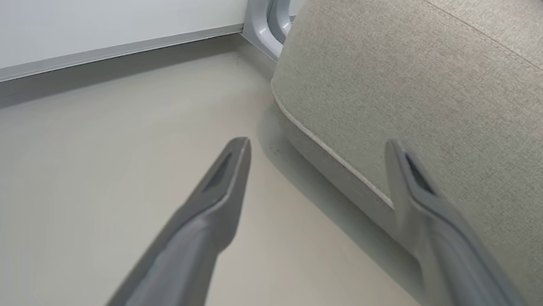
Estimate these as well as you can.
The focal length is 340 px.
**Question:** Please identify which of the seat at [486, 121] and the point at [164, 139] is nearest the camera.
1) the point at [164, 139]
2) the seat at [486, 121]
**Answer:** 2

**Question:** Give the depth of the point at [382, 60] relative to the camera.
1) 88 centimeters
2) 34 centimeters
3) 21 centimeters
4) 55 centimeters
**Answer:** 2

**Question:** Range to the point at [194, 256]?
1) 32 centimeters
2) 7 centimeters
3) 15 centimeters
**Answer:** 2

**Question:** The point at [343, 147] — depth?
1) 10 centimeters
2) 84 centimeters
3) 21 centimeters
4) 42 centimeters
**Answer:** 4

